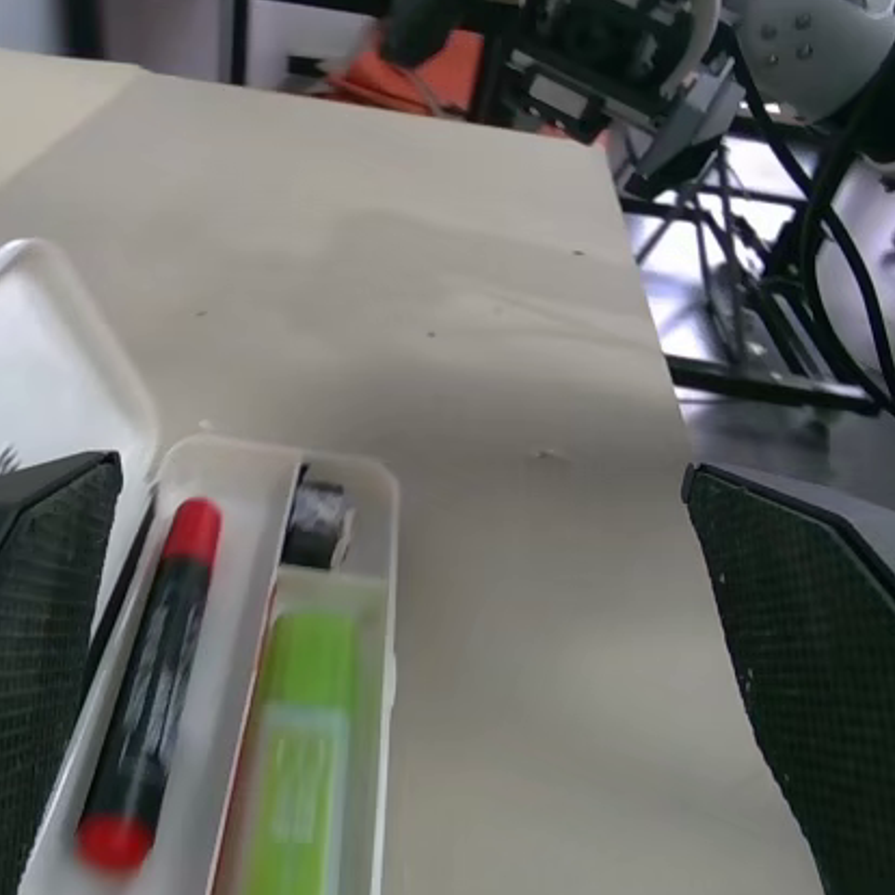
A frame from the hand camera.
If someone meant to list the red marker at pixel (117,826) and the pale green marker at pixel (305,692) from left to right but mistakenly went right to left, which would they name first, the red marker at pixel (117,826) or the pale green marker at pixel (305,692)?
the pale green marker
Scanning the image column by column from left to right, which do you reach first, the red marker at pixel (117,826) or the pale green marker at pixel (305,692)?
the red marker
